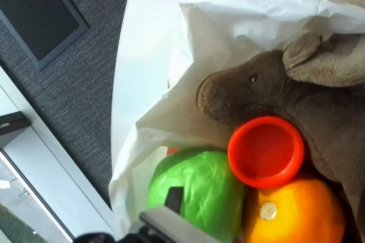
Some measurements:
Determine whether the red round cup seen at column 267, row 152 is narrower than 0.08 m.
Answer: Yes.
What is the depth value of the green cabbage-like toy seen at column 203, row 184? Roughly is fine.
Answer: Close to 0.22 m.
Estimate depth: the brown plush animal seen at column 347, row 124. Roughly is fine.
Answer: About 0.20 m from the camera.
